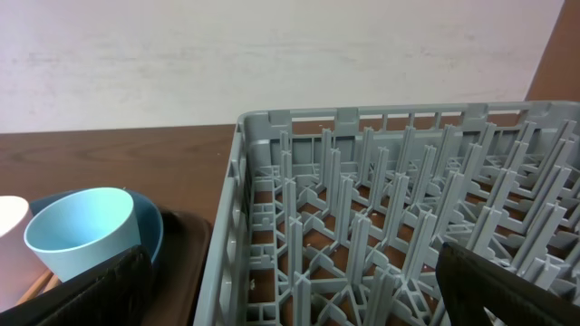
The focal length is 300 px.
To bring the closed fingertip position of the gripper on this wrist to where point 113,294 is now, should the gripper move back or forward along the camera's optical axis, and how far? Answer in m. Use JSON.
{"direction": "back", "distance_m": 0.019}

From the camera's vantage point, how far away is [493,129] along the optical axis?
39.1 centimetres

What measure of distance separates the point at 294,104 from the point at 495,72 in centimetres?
41.8

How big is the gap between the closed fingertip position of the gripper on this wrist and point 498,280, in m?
0.057

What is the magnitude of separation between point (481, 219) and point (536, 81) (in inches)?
21.70

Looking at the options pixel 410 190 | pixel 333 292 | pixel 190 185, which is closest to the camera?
pixel 333 292

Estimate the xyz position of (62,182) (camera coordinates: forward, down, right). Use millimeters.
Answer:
(439, 32, -339)

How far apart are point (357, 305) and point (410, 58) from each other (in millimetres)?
495

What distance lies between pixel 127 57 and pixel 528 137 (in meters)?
0.669

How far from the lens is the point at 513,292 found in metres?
0.064

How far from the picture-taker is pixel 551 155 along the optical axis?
0.371m

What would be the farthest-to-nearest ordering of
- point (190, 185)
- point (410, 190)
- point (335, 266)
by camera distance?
1. point (190, 185)
2. point (410, 190)
3. point (335, 266)

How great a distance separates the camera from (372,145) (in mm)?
420

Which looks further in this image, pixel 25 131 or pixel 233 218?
pixel 25 131

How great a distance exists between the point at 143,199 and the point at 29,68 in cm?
44.5

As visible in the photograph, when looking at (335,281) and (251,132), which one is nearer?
(335,281)

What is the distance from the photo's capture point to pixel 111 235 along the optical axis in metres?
0.221

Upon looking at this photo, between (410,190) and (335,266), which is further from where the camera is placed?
(410,190)

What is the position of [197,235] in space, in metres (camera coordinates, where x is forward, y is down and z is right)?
(0.335, 0.085, -0.103)

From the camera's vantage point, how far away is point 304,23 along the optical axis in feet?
1.737

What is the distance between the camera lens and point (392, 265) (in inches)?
10.88

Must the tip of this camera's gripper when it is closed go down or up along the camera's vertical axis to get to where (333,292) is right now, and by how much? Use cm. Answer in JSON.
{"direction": "down", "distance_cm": 8.1}

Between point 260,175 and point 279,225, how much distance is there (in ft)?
0.343

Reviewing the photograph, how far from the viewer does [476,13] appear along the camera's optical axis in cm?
53.7

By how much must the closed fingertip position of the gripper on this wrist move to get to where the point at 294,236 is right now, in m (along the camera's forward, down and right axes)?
(0.143, 0.026, 0.006)

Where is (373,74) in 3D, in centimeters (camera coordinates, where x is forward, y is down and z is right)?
(58.5, -17.3, 17.2)

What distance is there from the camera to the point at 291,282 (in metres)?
0.260
